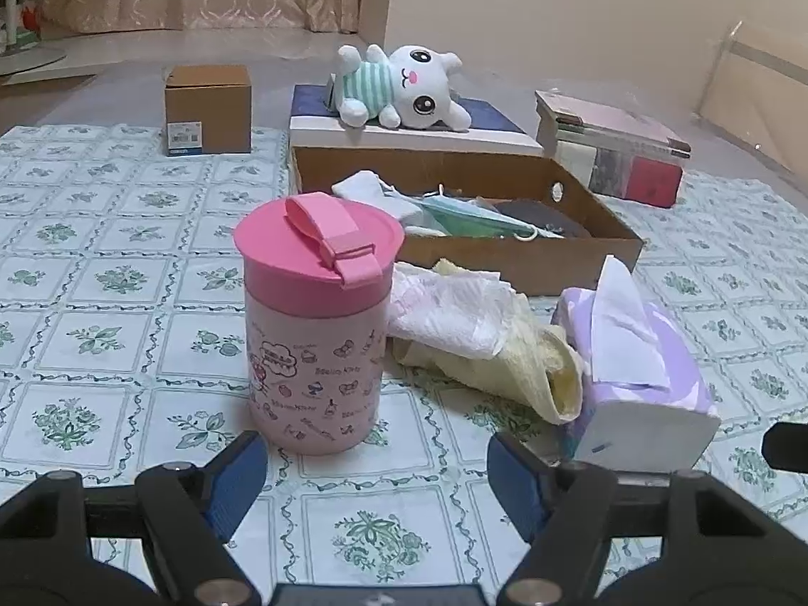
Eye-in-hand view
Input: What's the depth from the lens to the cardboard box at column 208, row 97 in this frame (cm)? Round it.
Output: 66 cm
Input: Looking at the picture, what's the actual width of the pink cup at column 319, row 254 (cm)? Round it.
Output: 8 cm
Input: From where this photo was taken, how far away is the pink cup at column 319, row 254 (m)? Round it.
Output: 0.26 m
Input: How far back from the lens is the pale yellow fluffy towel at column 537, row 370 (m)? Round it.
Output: 0.32 m
